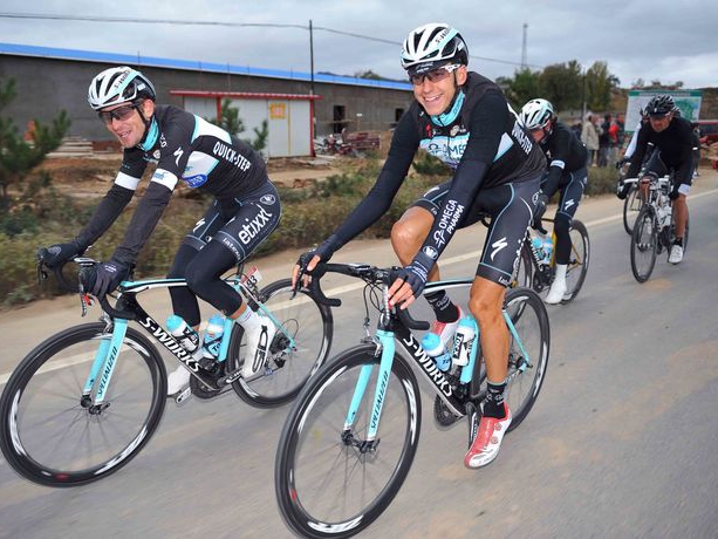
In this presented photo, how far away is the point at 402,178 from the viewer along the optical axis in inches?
135

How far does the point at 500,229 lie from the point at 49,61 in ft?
97.2

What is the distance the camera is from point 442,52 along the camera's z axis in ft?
9.71

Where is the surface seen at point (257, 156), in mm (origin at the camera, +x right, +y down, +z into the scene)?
(-657, -728, 3871)

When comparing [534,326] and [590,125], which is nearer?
[534,326]

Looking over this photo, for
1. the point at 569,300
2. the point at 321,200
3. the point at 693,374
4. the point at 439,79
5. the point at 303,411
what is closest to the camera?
the point at 303,411

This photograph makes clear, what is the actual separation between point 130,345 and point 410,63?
2.02 metres

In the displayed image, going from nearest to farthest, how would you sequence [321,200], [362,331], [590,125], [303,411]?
[303,411] → [362,331] → [321,200] → [590,125]

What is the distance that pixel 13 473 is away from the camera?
10.1ft

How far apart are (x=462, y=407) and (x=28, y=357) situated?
7.03 ft

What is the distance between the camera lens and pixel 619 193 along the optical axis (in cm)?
749

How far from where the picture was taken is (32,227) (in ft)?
27.3

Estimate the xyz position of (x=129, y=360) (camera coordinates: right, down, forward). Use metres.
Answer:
(-1.18, 0.47, 3.08)

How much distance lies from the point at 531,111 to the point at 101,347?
14.4 ft

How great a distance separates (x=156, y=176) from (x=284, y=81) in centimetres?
3754

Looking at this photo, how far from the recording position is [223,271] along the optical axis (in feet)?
11.5

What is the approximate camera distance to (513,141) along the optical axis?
3.36 metres

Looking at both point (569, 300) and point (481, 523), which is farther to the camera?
point (569, 300)

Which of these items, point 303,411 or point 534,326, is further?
point 534,326

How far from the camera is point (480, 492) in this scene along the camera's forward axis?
2.99 m

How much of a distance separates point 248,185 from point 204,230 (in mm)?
403

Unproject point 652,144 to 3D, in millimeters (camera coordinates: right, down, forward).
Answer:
(3646, -1549, 7610)

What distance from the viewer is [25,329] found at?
500cm
